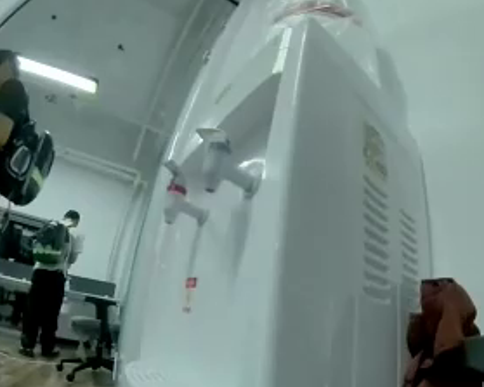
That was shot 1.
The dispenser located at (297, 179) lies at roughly 17.4 centimetres from the camera.
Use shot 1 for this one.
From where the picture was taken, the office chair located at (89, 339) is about 178.8 centimetres away.
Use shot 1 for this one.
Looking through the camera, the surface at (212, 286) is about 26.3 centimetres away.
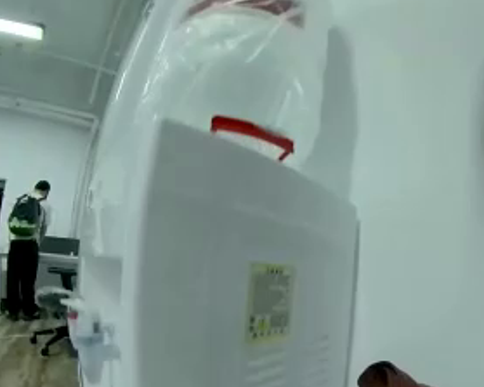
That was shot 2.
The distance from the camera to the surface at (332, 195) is 30.6 centimetres.
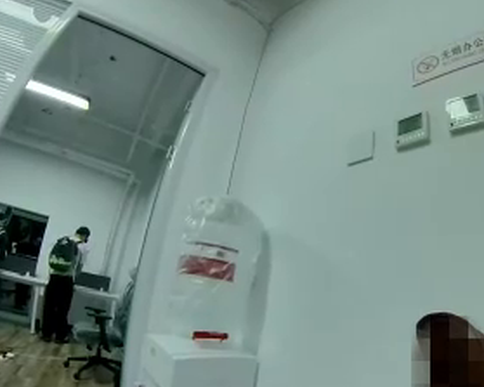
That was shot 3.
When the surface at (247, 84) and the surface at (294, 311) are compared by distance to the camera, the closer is the surface at (294, 311).
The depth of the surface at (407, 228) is 46.6 centimetres.
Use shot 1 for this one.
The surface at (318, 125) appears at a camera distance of 20.9 centimetres.
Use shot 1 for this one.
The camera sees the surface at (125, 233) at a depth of 399.2 centimetres.
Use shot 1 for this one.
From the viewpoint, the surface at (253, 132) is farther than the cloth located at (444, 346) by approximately 17.2 centimetres.
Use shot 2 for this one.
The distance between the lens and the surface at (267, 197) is 23.7 centimetres.
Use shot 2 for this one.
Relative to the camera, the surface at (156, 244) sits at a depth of 17.2 centimetres.
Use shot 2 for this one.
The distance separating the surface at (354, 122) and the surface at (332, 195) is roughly 16.7 centimetres.
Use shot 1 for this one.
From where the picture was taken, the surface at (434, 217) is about 31.8 centimetres away.
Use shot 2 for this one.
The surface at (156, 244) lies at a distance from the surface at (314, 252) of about 16.7 centimetres.
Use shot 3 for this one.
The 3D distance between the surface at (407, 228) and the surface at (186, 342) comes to 67.3 centimetres.
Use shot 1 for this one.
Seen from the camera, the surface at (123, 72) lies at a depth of 322.6 centimetres.
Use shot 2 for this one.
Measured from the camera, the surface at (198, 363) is 16.8 centimetres away.
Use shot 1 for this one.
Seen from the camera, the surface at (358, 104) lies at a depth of 27.0 centimetres.
